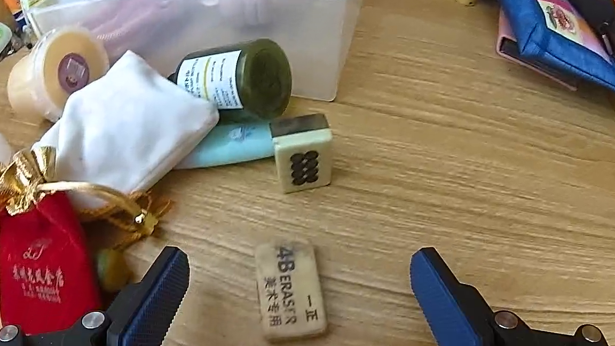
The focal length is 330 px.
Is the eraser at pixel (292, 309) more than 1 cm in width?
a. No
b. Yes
b
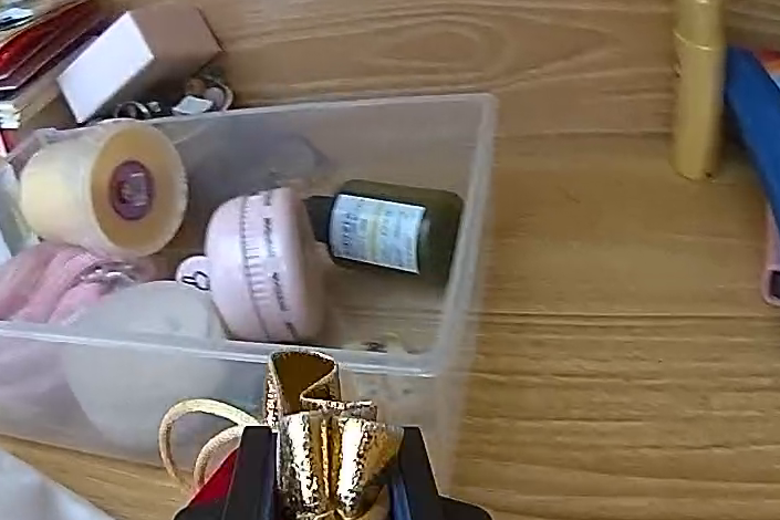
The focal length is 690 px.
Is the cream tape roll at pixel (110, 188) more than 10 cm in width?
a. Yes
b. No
b
